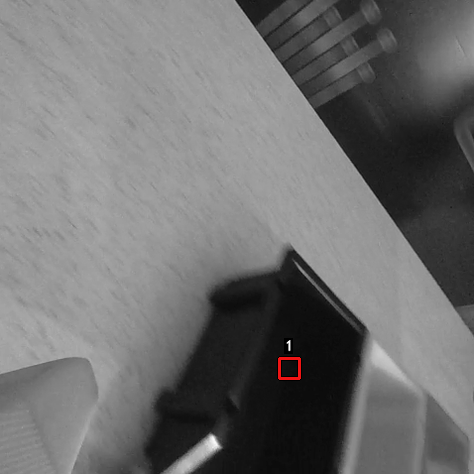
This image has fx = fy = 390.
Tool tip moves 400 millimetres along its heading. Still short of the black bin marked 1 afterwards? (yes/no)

no

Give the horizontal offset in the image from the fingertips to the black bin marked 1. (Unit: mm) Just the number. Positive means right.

+5

